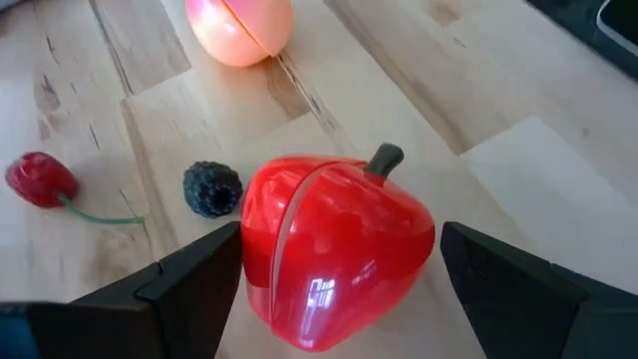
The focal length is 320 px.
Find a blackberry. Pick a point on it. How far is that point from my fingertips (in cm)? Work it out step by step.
Where the fingertips would meet: at (351, 238), depth ≈ 11.0 cm
Blackberry: at (211, 187), depth ≈ 12.8 cm
Forward = object depth − fingertip depth = 12.8 − 11.0 = 1.8 cm
Right of the fingertips ≈ -5.4 cm
Down from the fingertips ≈ -1.7 cm
Total distance = √(forward² + right² + down²) = √(1.8² + (-5.4)² + (-1.7)²) = 5.9 cm
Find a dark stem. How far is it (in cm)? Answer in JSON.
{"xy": [384, 161], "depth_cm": 9.3}
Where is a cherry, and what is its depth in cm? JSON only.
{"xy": [40, 179], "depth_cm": 13.8}
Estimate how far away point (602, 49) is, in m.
0.155
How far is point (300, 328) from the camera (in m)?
0.084
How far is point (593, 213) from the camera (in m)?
0.123
